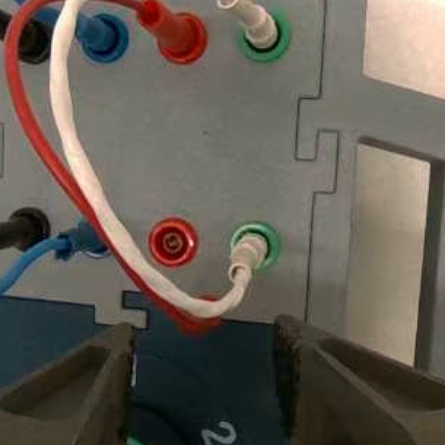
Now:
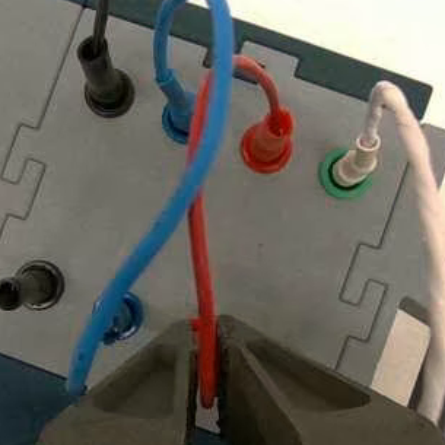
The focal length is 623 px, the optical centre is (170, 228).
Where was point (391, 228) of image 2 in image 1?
[326, 73]
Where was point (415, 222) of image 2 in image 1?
[348, 60]
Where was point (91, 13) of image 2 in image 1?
out of view
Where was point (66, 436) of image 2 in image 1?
on the gripper
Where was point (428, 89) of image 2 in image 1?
out of view
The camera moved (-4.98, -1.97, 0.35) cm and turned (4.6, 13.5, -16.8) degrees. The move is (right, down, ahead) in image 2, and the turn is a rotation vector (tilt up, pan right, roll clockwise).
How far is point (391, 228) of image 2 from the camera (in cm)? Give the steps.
Same point in image 1: (326, 73)
Lens distortion: small
Corrected for the turn = (326, 73) rotated by (-4.6, -13.5, 16.8) degrees = (206, 157)
Disparity in x = 206 - 391 = -185 px
Pixels from centre = 206 - 170 = 36 px
Depth = (focal length * move right - pixels from centre * move ahead) / disparity = (623 * (-4.98) - 36 * 0.35) / (-185) = (-3102.54 - 12.6) / (-185) = -3115.14 / (-185) = 16.8 cm
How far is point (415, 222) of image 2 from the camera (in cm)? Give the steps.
Same point in image 1: (348, 60)
Lens distortion: small
Corrected for the turn = (348, 60) rotated by (-4.6, -13.5, 16.8) degrees = (228, 152)
Disparity in x = 228 - 415 = -187 px
Pixels from centre = 228 - 170 = 58 px
Depth = (focal length * move right - pixels from centre * move ahead) / disparity = (623 * (-4.98) - 58 * 0.35) / (-187) = (-3102.54 - 20.3) / (-187) = -3122.84 / (-187) = 16.7 cm
